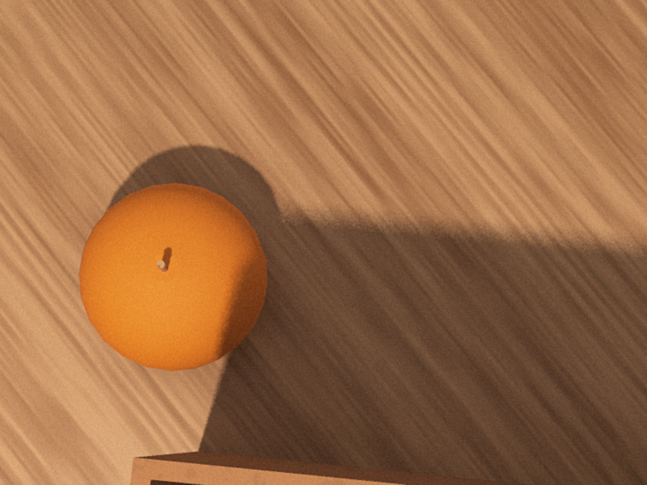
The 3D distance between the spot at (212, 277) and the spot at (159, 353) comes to 0.030 metres.
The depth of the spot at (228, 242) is 0.503 metres.
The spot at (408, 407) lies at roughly 0.546 metres from the camera.
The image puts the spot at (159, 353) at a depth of 0.505 metres.
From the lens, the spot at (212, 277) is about 0.498 metres away.
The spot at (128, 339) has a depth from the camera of 0.504 metres.
